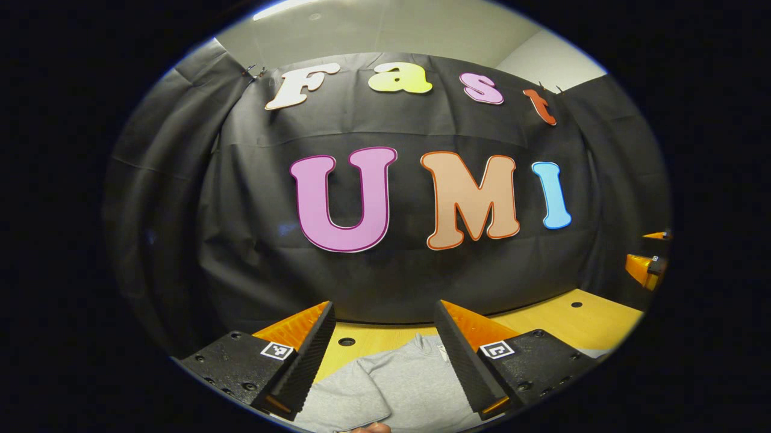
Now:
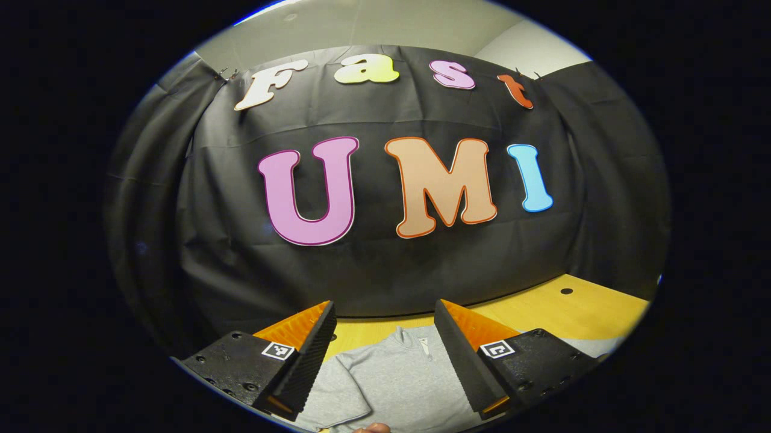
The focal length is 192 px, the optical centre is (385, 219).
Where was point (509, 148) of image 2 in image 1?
[534, 165]
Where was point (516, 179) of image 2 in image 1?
[539, 196]
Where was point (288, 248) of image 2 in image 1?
[317, 253]
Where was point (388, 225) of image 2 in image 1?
[419, 236]
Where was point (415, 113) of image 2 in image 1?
[448, 127]
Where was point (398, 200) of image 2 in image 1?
[430, 213]
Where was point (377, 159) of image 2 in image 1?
[412, 171]
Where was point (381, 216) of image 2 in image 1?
[413, 227]
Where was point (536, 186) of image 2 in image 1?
[557, 203]
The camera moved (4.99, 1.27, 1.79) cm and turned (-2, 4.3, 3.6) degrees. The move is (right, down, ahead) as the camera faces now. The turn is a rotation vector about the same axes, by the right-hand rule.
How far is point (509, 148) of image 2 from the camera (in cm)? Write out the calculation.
Match in image 1: (534, 165)
Lens distortion: too large to triangulate
Depth ≈ 52.7 cm
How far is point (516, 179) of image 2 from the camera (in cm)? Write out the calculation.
Match in image 1: (539, 196)
Lens distortion: too large to triangulate
Depth ≈ 52.4 cm
